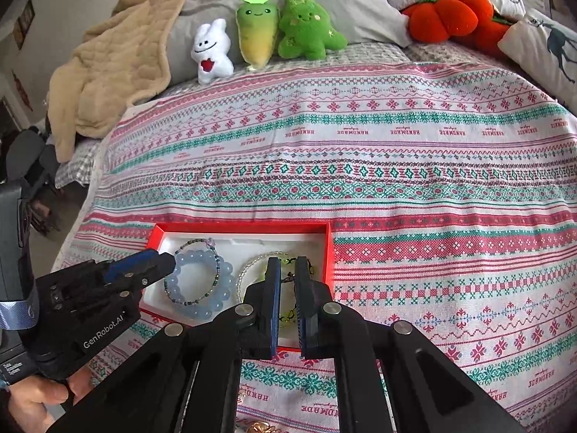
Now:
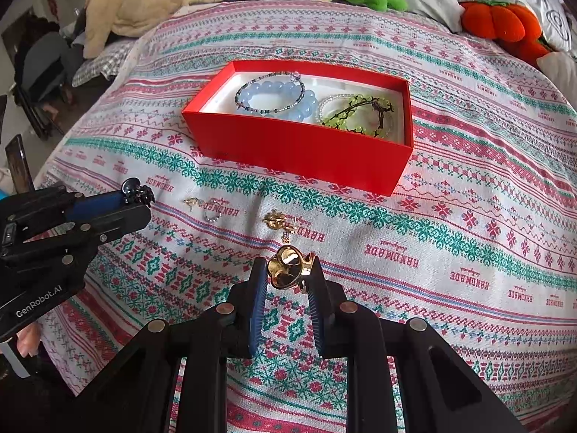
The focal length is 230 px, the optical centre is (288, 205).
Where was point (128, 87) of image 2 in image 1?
[93, 225]
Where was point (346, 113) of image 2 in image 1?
hidden
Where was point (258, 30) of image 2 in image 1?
[192, 137]
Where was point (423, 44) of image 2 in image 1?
[367, 100]
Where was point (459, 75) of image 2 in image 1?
[415, 127]
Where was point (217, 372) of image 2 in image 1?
on the gripper
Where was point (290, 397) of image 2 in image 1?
out of view
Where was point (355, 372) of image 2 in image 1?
on the gripper
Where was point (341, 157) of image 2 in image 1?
hidden
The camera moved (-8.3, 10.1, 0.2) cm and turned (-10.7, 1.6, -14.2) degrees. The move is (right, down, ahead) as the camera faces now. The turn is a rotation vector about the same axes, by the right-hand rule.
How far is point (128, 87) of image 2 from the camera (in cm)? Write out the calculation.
In image 1: (93, 225)
Lens distortion: too large to triangulate
Depth: about 30.1 cm
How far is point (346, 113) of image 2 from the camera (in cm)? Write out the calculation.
In image 1: hidden, so can't triangulate
Depth: about 17.4 cm
